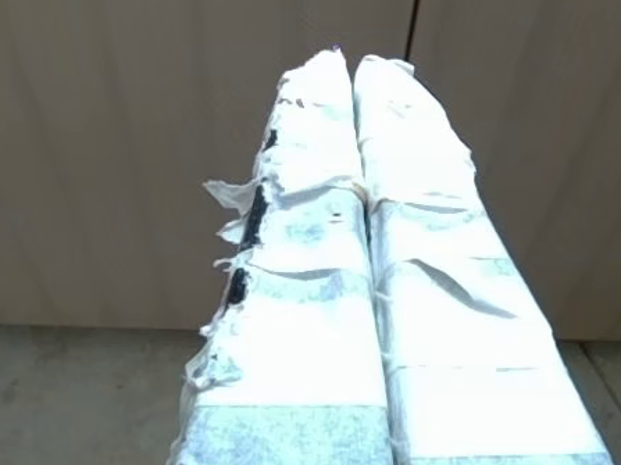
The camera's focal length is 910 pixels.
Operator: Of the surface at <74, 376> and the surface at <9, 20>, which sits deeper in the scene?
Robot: surface at <74, 376>
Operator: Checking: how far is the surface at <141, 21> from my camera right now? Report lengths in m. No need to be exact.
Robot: 0.40
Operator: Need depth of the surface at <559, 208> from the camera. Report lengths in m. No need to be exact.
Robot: 0.55
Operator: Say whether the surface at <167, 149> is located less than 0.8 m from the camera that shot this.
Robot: Yep
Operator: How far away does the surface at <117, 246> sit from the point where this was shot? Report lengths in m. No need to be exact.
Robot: 0.60
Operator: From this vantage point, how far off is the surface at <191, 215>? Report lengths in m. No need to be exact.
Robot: 0.56
